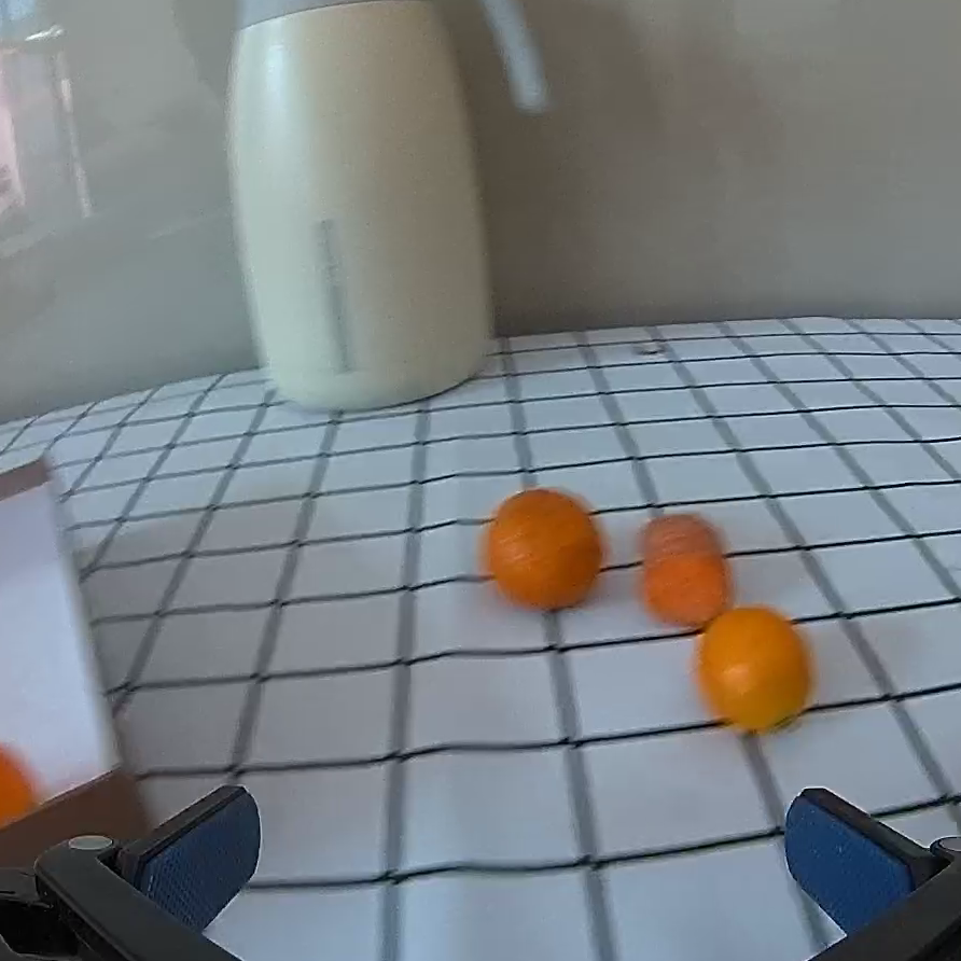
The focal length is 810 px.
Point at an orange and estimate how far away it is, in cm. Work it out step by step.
Location: (750, 662)
Opposite edges: (725, 611), (781, 724)
Span in the image = √((781 − 725)² + (724 − 611)²) = 126 px
Real span ≈ 3.2 cm
Distance = focal length × real span / span in the image = 810 × 3.2 / 126 = 20.6 cm
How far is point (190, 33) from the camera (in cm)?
37.4
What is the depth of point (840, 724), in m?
0.21
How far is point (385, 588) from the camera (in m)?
0.27
